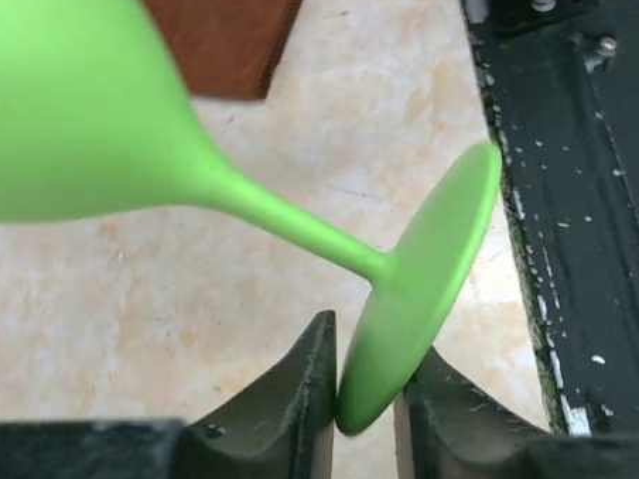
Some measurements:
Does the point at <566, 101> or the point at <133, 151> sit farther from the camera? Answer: the point at <566, 101>
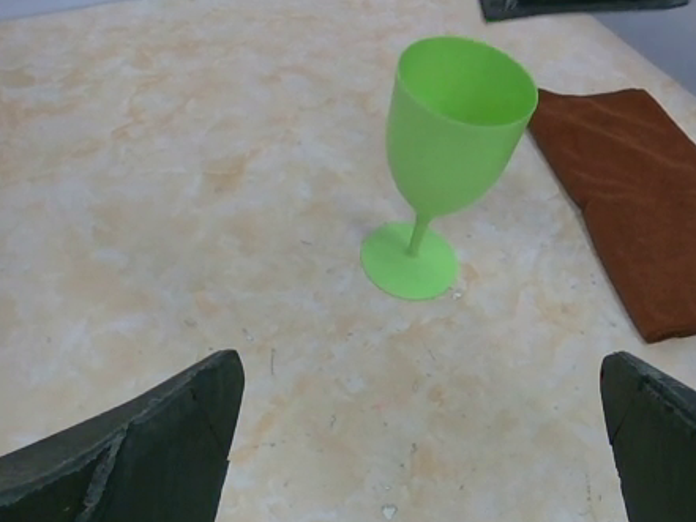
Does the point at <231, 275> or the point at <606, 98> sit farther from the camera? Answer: the point at <606, 98>
